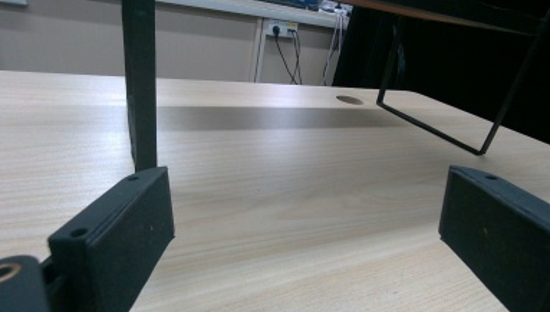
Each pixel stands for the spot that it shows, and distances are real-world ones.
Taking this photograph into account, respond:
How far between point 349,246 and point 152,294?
0.435ft

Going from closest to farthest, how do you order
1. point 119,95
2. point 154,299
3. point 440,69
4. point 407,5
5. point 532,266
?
point 532,266 < point 154,299 < point 407,5 < point 119,95 < point 440,69

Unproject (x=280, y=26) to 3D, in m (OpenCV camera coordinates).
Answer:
(0.030, -0.656, 1.585)

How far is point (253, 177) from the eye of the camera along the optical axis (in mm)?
297

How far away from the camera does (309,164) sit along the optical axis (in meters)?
0.337

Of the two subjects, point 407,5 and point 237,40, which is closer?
point 407,5

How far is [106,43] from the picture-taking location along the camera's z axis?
1300 mm

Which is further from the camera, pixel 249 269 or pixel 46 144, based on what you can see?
pixel 46 144

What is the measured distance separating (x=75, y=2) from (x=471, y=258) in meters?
1.505

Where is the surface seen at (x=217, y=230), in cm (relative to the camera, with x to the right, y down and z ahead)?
(-4.0, 5.3, 22.1)

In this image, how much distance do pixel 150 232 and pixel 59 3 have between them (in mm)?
1465

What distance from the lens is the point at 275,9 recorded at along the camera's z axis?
1.543m

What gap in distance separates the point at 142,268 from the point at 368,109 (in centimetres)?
55.0

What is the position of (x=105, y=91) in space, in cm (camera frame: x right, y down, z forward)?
(-25.8, -9.8, 47.9)

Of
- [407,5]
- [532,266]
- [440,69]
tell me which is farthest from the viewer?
[440,69]

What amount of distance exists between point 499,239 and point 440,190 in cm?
27.7

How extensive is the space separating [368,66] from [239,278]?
1.364 m

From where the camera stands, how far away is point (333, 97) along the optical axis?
624 mm

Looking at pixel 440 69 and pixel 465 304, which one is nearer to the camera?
pixel 465 304

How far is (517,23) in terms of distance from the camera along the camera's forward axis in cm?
33.0

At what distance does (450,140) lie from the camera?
484mm

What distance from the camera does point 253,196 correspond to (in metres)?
0.268

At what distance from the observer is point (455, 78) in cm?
113.1
